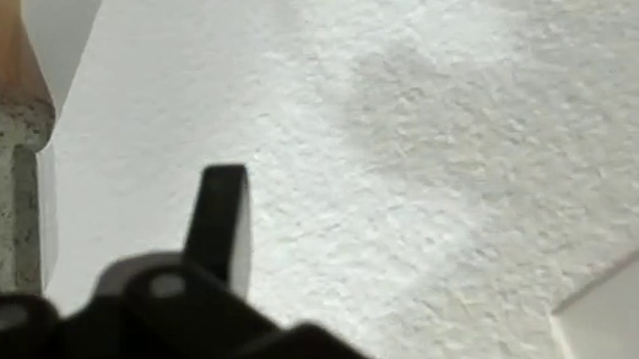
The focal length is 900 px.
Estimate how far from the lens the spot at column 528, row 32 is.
Roughly 311 mm from the viewpoint.
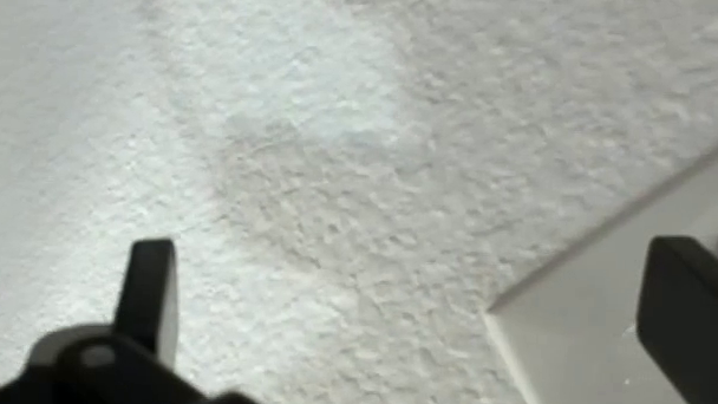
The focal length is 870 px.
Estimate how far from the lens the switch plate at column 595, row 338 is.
Roughly 186 mm from the viewpoint.
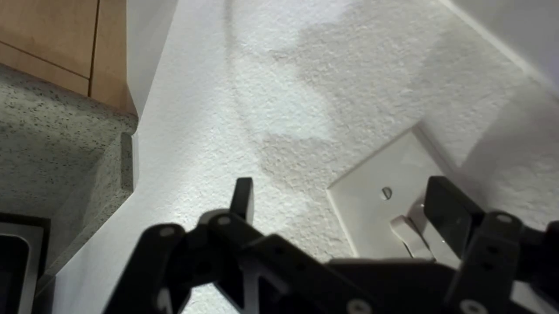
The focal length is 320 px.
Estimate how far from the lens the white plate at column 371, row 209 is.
Roughly 184 mm from the viewpoint.
